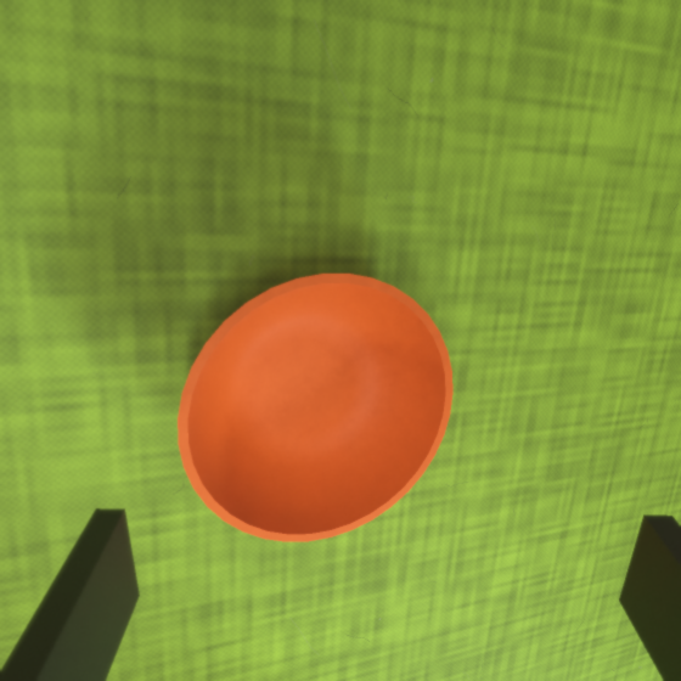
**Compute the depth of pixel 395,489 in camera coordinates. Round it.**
roughly 8 inches

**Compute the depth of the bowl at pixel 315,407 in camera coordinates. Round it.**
roughly 8 inches

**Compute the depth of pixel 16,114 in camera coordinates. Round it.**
roughly 6 inches

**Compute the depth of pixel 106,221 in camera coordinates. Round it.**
roughly 7 inches

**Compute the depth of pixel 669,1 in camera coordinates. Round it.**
roughly 9 inches

